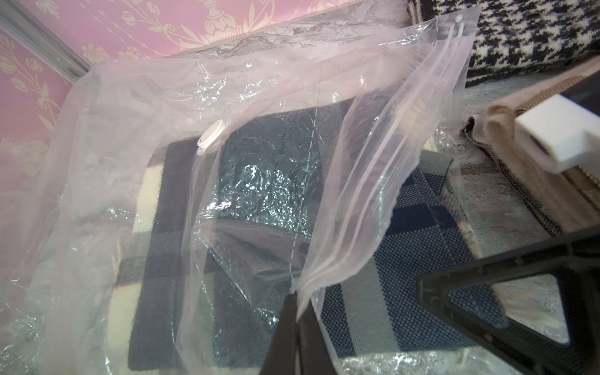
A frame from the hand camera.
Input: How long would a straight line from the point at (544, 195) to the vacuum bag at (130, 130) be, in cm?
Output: 55.5 centimeters
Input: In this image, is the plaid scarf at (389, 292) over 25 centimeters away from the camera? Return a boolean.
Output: False
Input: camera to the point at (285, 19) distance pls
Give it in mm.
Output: 434 millimeters
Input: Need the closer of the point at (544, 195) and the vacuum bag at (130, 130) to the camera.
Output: The point at (544, 195)
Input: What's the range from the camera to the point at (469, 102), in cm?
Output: 27.3 centimeters
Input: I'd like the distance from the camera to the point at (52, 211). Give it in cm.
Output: 32.4 centimeters
